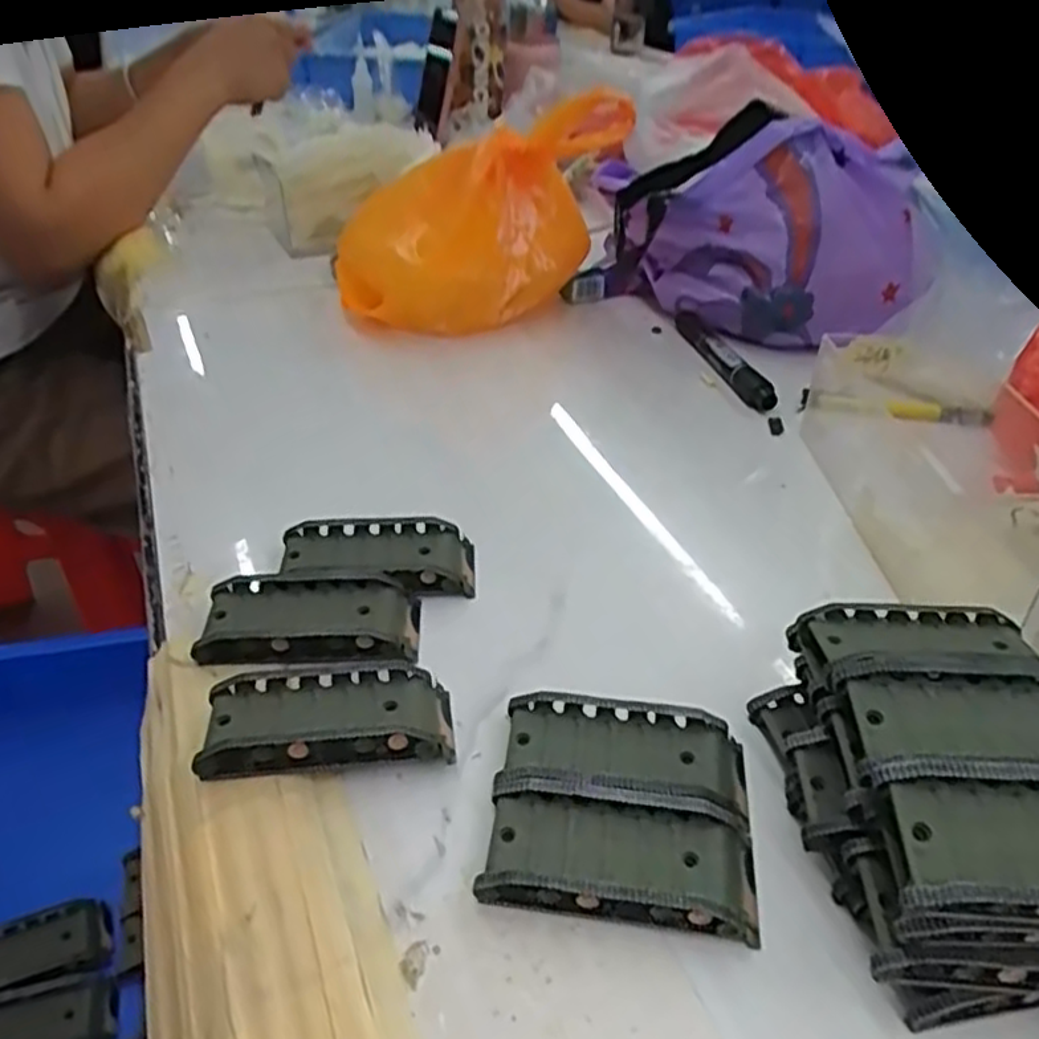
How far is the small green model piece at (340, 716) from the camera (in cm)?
34.5
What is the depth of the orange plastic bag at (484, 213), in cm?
62.7
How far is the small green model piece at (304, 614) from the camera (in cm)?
39.2
